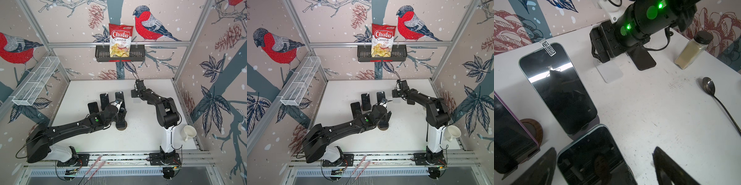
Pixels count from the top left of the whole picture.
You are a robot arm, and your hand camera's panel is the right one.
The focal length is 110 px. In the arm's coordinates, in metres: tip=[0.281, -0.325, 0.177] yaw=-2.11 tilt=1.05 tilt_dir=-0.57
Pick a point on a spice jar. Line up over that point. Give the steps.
Spice jar: at (692, 49)
Where the gripper would land: (602, 155)
Error right in the image ≈ 0.272 m
Error up in the image ≈ 0.263 m
Image right, in the arm's axes = (cos(yaw), sin(yaw)) = (cos(-2.11), sin(-2.11)) = (-0.513, -0.858)
Image up, in the arm's axes = (-sin(yaw), cos(yaw)) = (0.858, -0.513)
Move = error right × image right + error up × image up = 0.272 × (-0.513, -0.858) + 0.263 × (0.858, -0.513) = (0.086, -0.368) m
Goal = tip + move = (0.281, -0.325) + (0.086, -0.368) = (0.367, -0.693) m
Length of the move = √(0.086² + (-0.368)²) = 0.378 m
Lined up before moving (within 0.02 m)? 0.378 ≥ 0.02, so no
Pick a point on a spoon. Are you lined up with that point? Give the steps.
Spoon: at (715, 95)
Where the gripper would land: (602, 155)
Error right in the image ≈ 0.347 m
Error up in the image ≈ 0.155 m
Image right, in the arm's axes = (cos(yaw), sin(yaw)) = (cos(-2.11), sin(-2.11)) = (-0.513, -0.858)
Image up, in the arm's axes = (-sin(yaw), cos(yaw)) = (0.858, -0.513)
Move = error right × image right + error up × image up = 0.347 × (-0.513, -0.858) + 0.155 × (0.858, -0.513) = (-0.045, -0.377) m
Goal = tip + move = (0.281, -0.325) + (-0.045, -0.377) = (0.236, -0.702) m
Length of the move = √((-0.045)² + (-0.377)²) = 0.380 m
Lined up (within 0.02 m)? 0.380 ≥ 0.02, so no
